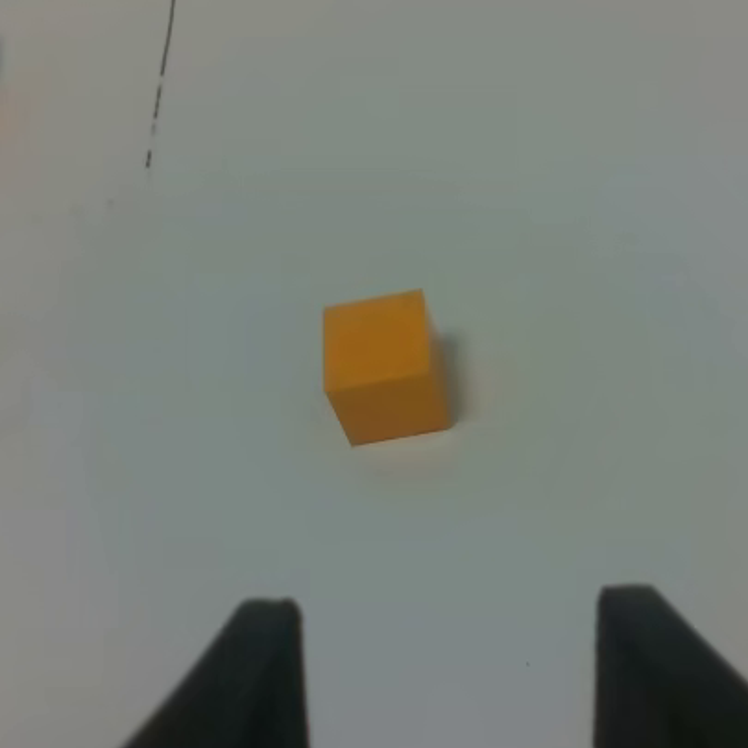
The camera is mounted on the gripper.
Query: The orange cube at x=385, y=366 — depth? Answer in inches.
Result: about 16.1 inches
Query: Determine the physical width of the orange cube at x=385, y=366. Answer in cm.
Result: about 4.4 centimeters
